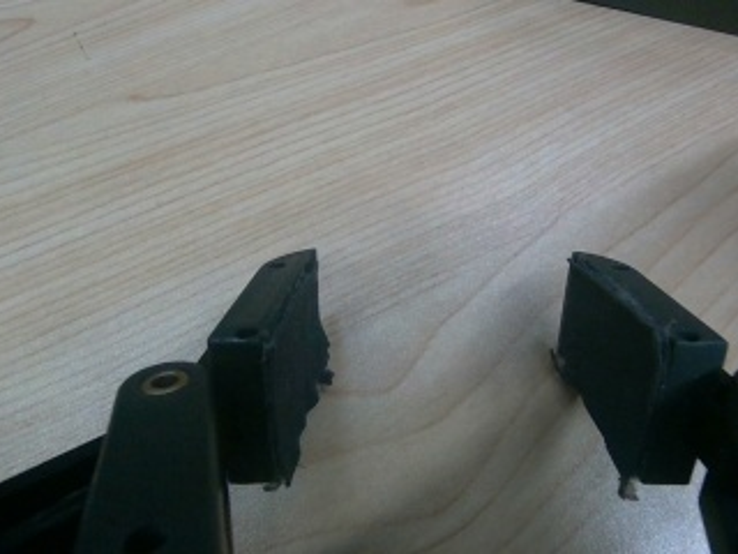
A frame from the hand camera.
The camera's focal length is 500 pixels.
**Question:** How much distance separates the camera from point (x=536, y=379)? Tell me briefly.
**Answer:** It's 10.2 cm away.

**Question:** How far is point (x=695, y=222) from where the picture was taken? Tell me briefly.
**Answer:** I'd say 11.8 cm.

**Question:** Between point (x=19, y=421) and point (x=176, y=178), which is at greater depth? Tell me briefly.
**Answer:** Point (x=176, y=178), I'd say.

